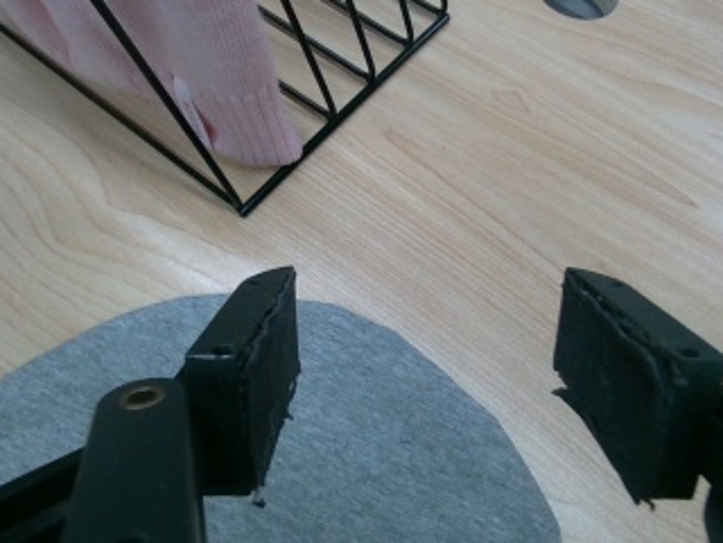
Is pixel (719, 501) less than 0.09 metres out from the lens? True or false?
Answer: true
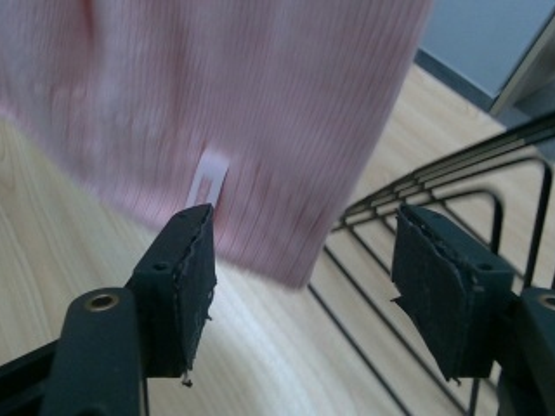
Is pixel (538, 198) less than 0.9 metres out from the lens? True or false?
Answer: true
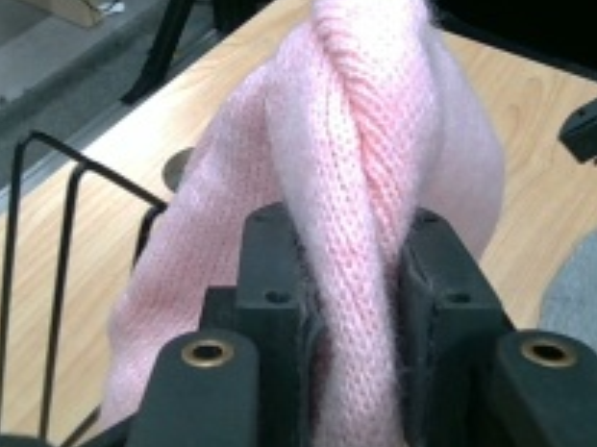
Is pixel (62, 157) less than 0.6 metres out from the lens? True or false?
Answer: false
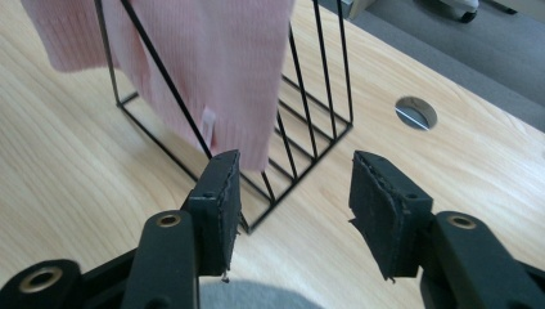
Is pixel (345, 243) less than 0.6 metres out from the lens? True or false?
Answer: true
